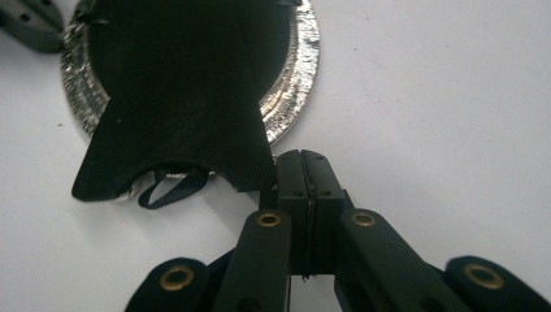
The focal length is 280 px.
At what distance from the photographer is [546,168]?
0.421ft

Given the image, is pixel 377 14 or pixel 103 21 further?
pixel 377 14

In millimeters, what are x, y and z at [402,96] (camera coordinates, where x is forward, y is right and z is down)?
(141, 64, -29)

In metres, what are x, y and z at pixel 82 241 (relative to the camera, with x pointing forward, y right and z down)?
(0.101, -0.069, 0.031)

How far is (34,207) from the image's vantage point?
105 millimetres

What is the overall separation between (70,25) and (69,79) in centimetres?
3.3

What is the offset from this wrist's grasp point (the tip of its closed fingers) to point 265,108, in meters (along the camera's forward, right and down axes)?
(0.015, -0.013, -0.028)

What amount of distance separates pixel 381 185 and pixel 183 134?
0.272 feet

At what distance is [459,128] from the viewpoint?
13.5cm

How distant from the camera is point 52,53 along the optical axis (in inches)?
5.50

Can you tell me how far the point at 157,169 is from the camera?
11.1 centimetres

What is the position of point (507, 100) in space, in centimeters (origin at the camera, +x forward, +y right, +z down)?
(14.5, 12.0, -2.8)

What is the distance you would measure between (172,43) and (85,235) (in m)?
0.09

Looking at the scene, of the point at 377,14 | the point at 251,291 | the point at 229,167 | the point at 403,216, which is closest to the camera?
the point at 251,291

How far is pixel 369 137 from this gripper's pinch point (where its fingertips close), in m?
0.04

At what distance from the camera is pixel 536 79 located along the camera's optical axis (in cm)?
15.3

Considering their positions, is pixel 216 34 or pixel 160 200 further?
pixel 216 34

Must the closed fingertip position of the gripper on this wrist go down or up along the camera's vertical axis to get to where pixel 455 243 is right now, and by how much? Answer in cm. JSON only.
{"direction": "down", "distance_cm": 2.8}

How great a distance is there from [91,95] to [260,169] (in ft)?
0.29

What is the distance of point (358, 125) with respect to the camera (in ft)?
0.43

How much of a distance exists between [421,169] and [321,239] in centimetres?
7.3

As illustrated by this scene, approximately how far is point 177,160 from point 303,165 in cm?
4.6

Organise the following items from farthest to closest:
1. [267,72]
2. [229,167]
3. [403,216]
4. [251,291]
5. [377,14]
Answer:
[377,14], [267,72], [403,216], [229,167], [251,291]

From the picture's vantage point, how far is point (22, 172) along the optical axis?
0.11 meters

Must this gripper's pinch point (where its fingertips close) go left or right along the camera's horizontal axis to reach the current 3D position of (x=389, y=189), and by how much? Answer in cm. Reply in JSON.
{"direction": "right", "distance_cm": 3.9}

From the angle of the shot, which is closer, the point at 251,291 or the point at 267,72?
the point at 251,291

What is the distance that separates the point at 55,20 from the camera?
0.13 m
